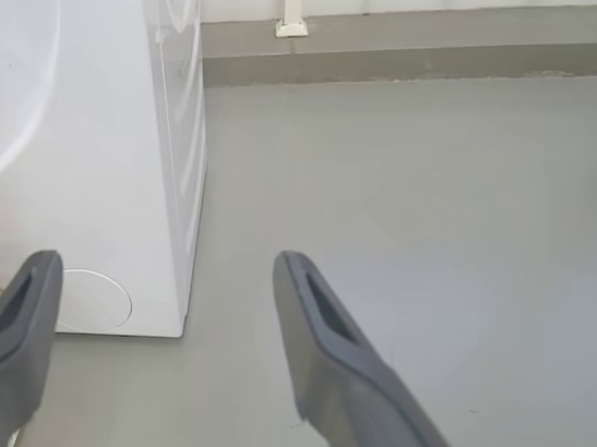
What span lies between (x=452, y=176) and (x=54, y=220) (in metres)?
0.646

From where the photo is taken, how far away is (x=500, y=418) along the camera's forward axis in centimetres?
59.9

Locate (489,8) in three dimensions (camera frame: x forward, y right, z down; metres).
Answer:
(1.302, 0.412, -0.478)

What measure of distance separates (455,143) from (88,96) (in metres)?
0.744

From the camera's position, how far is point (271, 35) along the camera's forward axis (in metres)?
1.180

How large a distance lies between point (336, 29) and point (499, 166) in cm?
47.7

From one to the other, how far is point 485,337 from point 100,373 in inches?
16.77

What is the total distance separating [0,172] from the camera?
447 millimetres

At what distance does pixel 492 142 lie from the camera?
1.016 m

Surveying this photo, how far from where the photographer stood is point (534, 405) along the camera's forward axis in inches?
24.15

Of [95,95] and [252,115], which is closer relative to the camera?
[95,95]

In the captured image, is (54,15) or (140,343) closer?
(54,15)

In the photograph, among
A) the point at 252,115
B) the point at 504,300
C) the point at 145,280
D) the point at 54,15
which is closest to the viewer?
the point at 54,15

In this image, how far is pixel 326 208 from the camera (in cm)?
85.4

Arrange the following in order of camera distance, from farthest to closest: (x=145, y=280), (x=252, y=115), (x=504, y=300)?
1. (x=252, y=115)
2. (x=504, y=300)
3. (x=145, y=280)

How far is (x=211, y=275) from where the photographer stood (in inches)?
28.40

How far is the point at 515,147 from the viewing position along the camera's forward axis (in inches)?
39.58

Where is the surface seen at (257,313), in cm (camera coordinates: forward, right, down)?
(67.7, -5.2, 10.9)

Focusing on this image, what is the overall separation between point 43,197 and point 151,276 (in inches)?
5.38

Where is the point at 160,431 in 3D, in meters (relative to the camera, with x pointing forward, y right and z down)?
(0.544, -0.137, 0.210)

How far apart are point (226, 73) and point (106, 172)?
2.382ft

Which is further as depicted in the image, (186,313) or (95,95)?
(186,313)

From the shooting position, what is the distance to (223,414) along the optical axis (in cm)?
56.7
